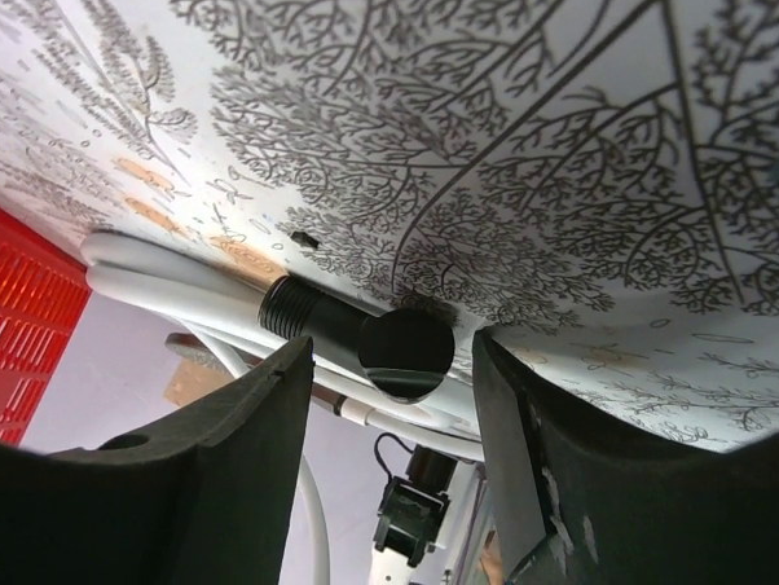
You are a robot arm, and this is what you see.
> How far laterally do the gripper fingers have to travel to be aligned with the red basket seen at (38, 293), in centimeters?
Left 31.7 cm
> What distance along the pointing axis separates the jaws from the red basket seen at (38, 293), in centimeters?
19.3 cm
